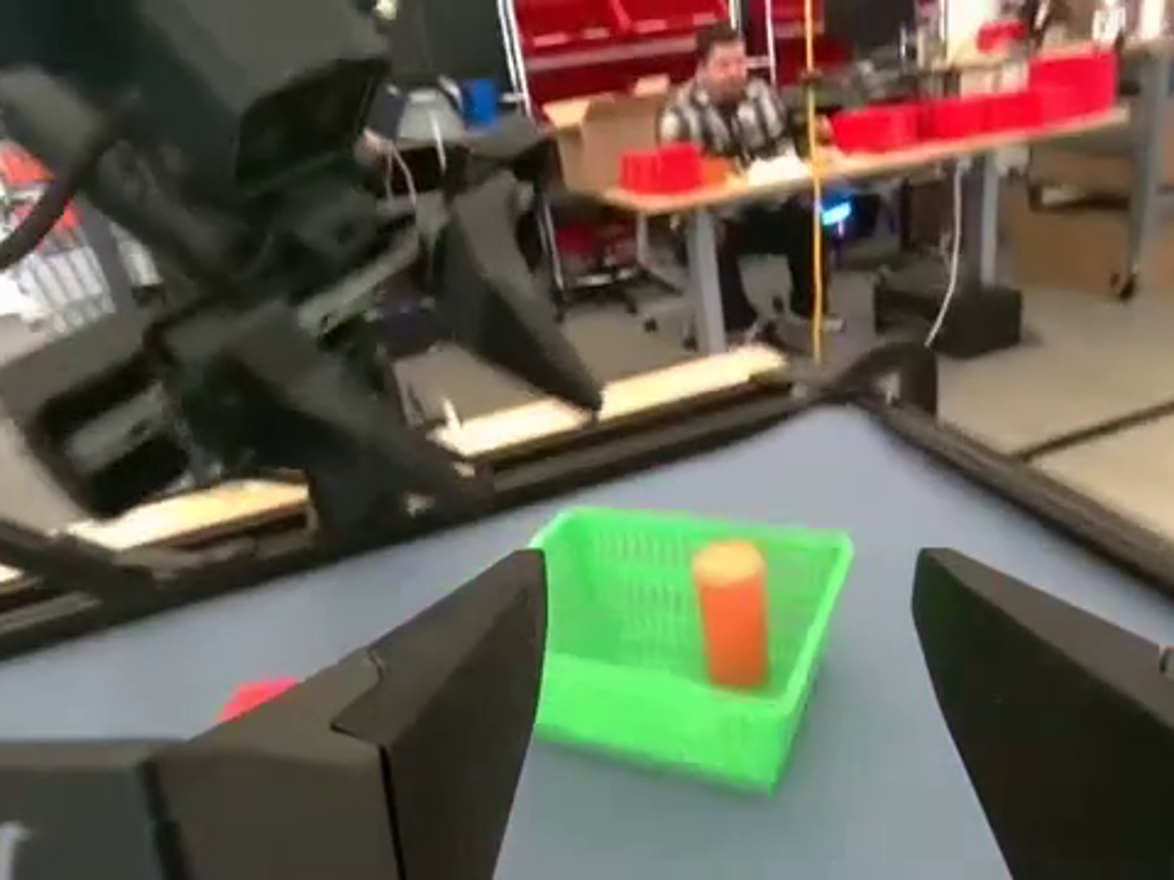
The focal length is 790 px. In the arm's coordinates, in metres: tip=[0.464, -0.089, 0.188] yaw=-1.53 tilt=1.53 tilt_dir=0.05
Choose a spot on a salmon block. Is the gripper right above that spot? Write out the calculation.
Salmon block: pixel (730, 609)
Where the gripper would land: below the picture
Offset right in the picture ≈ 0.000 m
Offset up in the picture ≈ 0.191 m
Picture right, in the arm's axes = (cos(yaw), sin(yaw)) = (cos(-1.53), sin(-1.53)) = (0.041, -0.999)
Picture up, in the arm's axes = (-sin(yaw), cos(yaw)) = (0.999, 0.041)
Move = offset right × picture right + offset up × picture up = 0.000 × (0.041, -0.999) + 0.191 × (0.999, 0.041) = (0.191, 0.008) m
New position = tip + move = (0.464, -0.089) + (0.191, 0.008) = (0.655, -0.081) m
Distance to move = √(0.191² + 0.008²) = 0.191 m
Lined up (within 0.02 m)? 0.191 ≥ 0.02, so no
